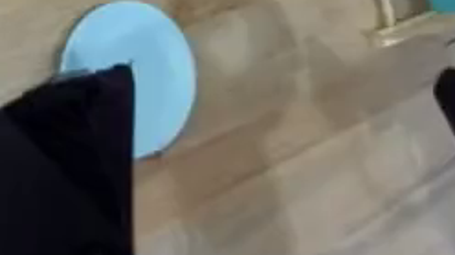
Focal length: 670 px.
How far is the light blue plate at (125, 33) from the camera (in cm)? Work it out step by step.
Physical size ≈ 11.2 cm
Edges: (90, 13), (184, 123)
Size in pixels = √((184 - 90)² + (123 - 13)²) = 145 px
Distance from the camera = focal length · physical size / size in pixels = 670 · 11.2 / 145 = 51.8 cm
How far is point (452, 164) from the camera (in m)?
0.691
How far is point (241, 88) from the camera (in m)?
0.551
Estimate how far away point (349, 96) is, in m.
0.618
